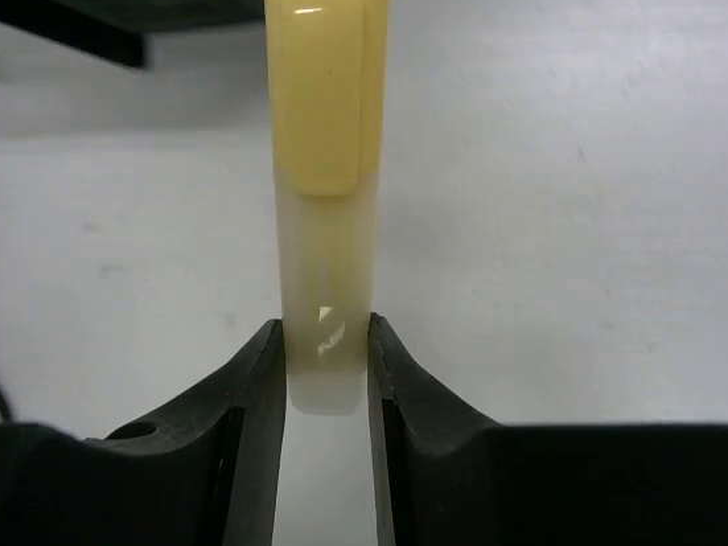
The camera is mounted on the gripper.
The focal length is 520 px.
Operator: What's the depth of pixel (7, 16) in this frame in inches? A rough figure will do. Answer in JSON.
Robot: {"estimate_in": 8}
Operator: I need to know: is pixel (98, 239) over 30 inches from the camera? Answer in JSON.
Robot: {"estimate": false}
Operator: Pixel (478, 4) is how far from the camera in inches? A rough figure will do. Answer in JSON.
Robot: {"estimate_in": 9}
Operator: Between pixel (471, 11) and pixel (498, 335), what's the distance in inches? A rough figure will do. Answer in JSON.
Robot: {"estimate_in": 6}
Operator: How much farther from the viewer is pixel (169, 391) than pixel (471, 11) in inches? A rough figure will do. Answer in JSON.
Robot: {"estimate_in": 3}
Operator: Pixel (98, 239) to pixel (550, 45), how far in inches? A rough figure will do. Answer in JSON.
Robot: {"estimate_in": 11}
